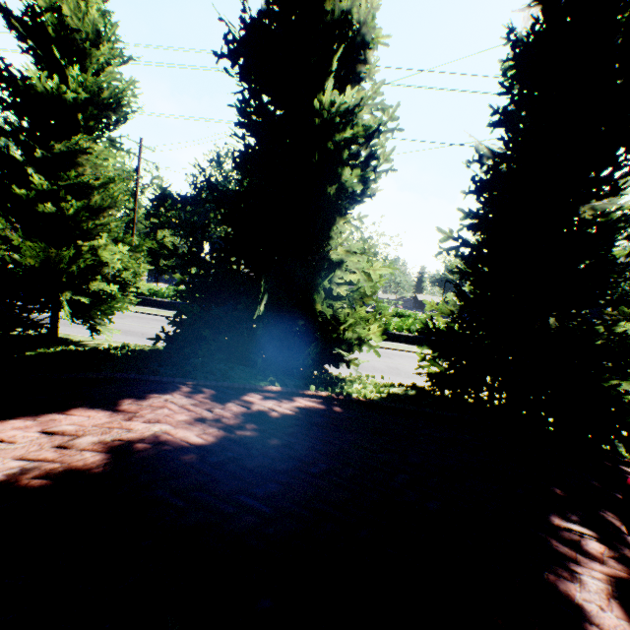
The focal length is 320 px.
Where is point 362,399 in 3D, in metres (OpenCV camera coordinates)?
(0.83, 1.46, 5.45)

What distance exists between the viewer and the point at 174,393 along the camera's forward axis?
162 inches

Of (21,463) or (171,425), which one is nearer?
(21,463)

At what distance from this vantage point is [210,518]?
2.11 m

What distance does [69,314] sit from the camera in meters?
6.80

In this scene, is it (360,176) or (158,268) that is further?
(158,268)

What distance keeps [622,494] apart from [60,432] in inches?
196

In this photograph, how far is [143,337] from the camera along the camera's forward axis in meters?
14.8

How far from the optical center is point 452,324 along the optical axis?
8.19 m

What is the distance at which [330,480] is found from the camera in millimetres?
2922

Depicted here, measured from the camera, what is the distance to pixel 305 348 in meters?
5.95

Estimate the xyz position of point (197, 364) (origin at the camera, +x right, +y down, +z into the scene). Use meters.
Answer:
(-2.08, 0.88, 5.58)

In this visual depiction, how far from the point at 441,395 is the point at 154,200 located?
88.8 metres

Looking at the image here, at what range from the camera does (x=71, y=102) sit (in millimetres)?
6867

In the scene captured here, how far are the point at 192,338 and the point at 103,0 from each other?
8.68m

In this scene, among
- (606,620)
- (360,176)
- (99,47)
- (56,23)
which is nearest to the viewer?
(606,620)

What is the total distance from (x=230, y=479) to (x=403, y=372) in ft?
42.8

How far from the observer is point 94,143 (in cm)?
812

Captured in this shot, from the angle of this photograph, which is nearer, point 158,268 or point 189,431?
point 189,431

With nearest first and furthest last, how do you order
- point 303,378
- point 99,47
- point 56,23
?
point 303,378, point 56,23, point 99,47

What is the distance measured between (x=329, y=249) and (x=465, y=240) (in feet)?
11.0

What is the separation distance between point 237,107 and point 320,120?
3.13 meters

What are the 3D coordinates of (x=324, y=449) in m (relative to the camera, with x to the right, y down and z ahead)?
(0.10, 1.51, 3.54)
